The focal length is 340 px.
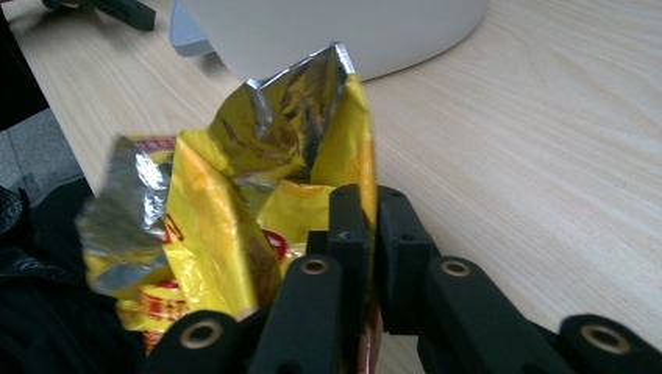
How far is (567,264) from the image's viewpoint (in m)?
0.144

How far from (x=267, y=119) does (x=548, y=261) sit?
13.2 centimetres

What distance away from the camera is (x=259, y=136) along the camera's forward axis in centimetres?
12.7

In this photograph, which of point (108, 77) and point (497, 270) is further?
point (108, 77)

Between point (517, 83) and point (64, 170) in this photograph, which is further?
point (64, 170)

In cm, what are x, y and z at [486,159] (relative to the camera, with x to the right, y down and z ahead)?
(7.9, -1.4, 17.2)

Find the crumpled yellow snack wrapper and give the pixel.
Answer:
(234, 211)

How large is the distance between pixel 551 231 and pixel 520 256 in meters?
0.018

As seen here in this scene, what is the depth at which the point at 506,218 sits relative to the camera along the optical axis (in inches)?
6.20

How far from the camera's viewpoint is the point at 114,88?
0.873 feet

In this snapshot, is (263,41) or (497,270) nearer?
(497,270)

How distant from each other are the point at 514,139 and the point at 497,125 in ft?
0.038

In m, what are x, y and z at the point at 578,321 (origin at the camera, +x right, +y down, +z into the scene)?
(0.042, 0.023, 0.057)

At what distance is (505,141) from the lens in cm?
17.5

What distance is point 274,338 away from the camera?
0.052 metres

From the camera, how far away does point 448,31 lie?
193 millimetres

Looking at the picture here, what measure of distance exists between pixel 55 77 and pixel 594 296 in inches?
15.94

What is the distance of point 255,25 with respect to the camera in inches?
6.80
